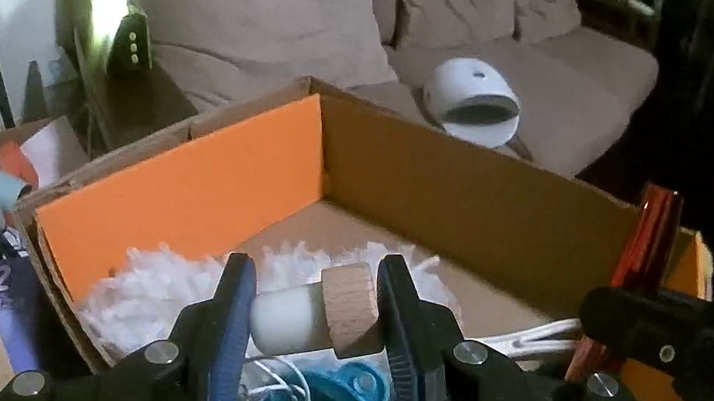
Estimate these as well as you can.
1. Is the width of the wooden cap at column 348, row 288 under 30 millimetres? Return JSON.
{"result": true}
2. Starting at the orange-lined cardboard box at column 308, row 162 in the picture, would you move down or up to reach the wooden cap at column 348, row 288? Return JSON.
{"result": "down"}
3. If the robot picked up the orange-lined cardboard box at column 308, row 162 and carried it to the wooden cap at column 348, row 288, would that object end up farther from the camera or closer to it than where it started? Return JSON.
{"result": "closer"}
